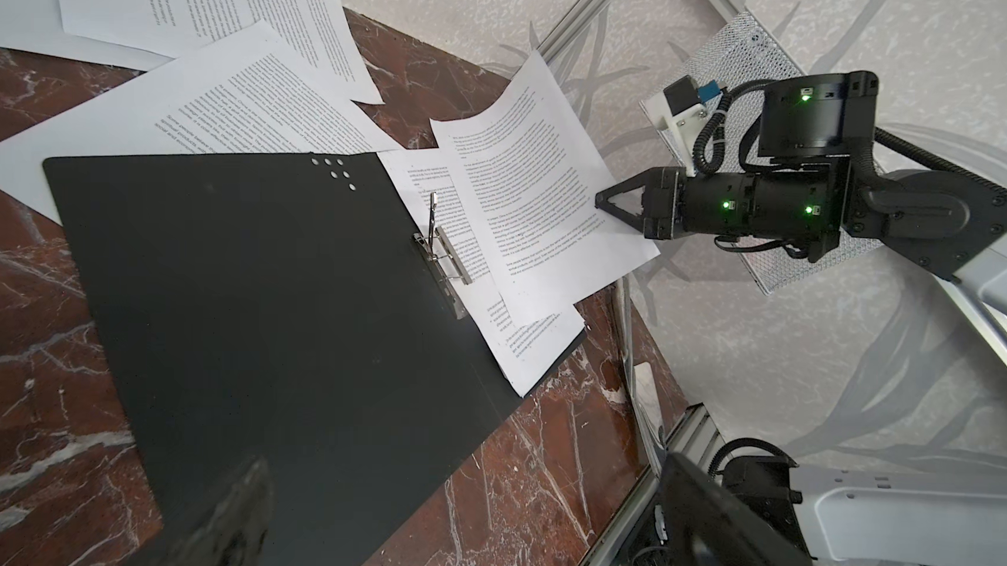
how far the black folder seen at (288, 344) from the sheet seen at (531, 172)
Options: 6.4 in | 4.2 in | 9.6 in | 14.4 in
14.4 in
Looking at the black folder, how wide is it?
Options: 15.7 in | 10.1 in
10.1 in
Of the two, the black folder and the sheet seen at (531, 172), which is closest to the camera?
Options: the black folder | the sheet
the black folder
